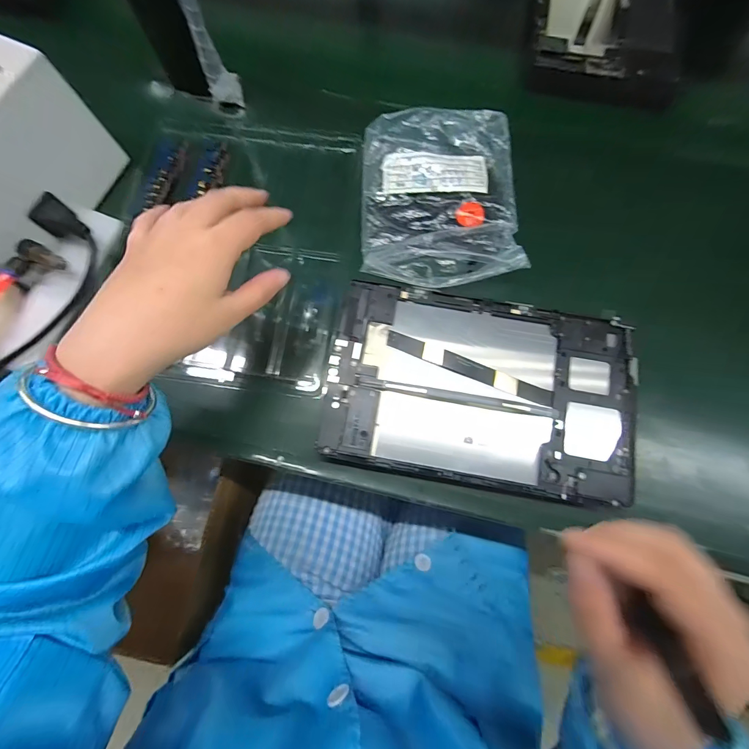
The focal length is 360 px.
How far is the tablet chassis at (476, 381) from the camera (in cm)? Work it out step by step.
Edge pixels: (327, 369), (636, 420)
Actual span ≈ 24.9 cm
Span in pixels = √((636 − 327)² + (420 − 369)²) = 313 px
Distance from the camera = focal length × actual span ÷ span in pixels = 360 × 24.9 ÷ 313 = 28.6 cm
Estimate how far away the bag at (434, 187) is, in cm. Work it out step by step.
Edge pixels: (437, 108), (437, 289)
Actual span ≈ 16.8 cm
Span in pixels = 289 − 108 = 181 px
Distance from the camera = focal length × actual span ÷ span in pixels = 360 × 16.8 ÷ 181 = 33.4 cm
